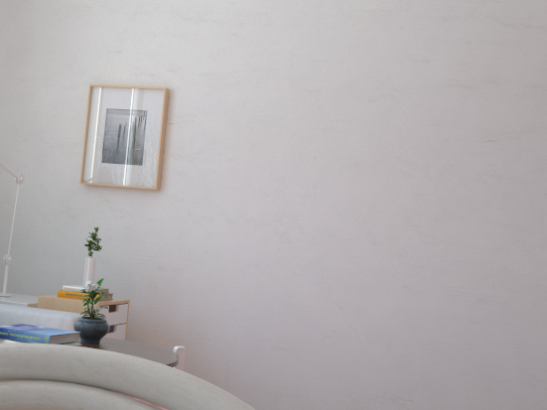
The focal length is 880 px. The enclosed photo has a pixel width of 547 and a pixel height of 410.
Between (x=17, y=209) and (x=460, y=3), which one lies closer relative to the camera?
(x=460, y=3)

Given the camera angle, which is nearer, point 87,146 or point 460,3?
point 460,3

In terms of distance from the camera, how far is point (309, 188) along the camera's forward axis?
14.2 ft

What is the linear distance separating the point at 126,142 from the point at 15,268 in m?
0.93

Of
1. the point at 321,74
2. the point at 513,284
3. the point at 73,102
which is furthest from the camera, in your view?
the point at 73,102

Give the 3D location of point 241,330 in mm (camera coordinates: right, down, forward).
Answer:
(-158, 619, 4355)

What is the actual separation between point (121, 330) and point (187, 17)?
163 cm

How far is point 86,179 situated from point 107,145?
0.21 metres

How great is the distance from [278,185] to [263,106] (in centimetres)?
40

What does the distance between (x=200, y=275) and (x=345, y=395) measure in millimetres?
931

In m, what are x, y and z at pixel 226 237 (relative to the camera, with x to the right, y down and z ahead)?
(-0.23, 0.16, 4.40)

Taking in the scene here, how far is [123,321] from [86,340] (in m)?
1.90

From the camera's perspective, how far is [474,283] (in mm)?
4092

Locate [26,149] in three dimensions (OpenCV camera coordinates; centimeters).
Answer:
(-133, -30, 472)

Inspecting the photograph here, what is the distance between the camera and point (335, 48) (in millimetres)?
4328

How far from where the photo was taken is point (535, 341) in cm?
401

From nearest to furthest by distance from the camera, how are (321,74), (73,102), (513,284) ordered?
(513,284)
(321,74)
(73,102)

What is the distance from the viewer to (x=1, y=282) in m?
4.71

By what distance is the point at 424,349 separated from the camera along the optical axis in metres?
4.13

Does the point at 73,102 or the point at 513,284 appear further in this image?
the point at 73,102

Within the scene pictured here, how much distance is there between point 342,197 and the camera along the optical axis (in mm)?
4272

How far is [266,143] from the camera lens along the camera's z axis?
4.38m

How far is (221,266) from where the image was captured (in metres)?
4.40
